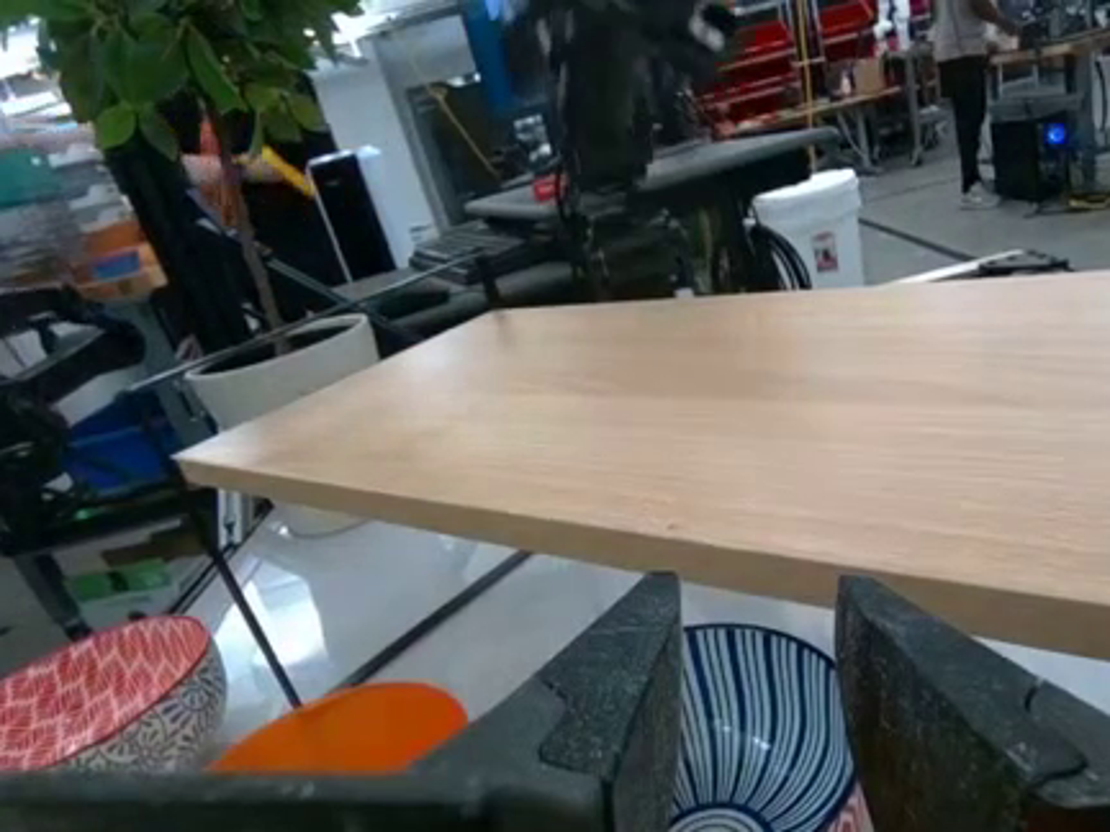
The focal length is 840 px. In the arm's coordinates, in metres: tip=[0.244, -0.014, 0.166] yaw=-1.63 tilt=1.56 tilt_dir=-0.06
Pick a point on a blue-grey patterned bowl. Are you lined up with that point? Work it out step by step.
Blue-grey patterned bowl: pixel (748, 756)
Going straight down, the gripper lands at: (811, 830)
Gap right in the image ≈ -0.023 m
Gap up in the image ≈ 0.161 m
Image right, in the arm's axes = (cos(yaw), sin(yaw)) = (cos(-1.63), sin(-1.63)) = (-0.059, -0.998)
Image up, in the arm's axes = (-sin(yaw), cos(yaw)) = (0.998, -0.059)
Move = gap right × image right + gap up × image up = -0.023 × (-0.059, -0.998) + 0.161 × (0.998, -0.059) = (0.162, 0.013) m
Target = tip + move = (0.244, -0.014) + (0.162, 0.013) = (0.406, -0.001) m
Distance to move = √(0.162² + 0.013²) = 0.163 m
Lined up (within 0.02 m)? 0.163 ≥ 0.02, so no
